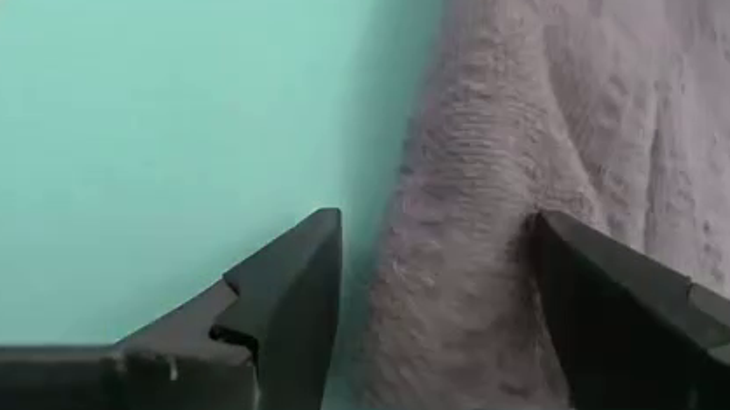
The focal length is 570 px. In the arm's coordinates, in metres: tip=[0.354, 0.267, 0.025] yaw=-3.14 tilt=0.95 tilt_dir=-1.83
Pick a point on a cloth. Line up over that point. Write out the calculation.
Cloth: at (680, 93)
Going straight down, the gripper lands at: (436, 235)
Offset right in the picture: about 0.082 m
Offset up in the picture: about 0.056 m
Picture right, in the arm's axes = (cos(yaw), sin(yaw)) = (cos(-3.14), sin(-3.14)) = (-1.000, -0.002)
Picture up, in the arm's axes = (-sin(yaw), cos(yaw)) = (0.002, -1.000)
Move = offset right * picture right + offset up * picture up = 0.082 * (-1.000, -0.002) + 0.056 * (0.002, -1.000) = (-0.082, -0.056) m
Goal = tip + move = (0.354, 0.267) + (-0.082, -0.056) = (0.272, 0.211) m
Distance to move = sqrt((-0.082)^2 + (-0.056)^2) = 0.099 m
Lined up before the move (within 0.02 m)? 0.099 >= 0.02, so no
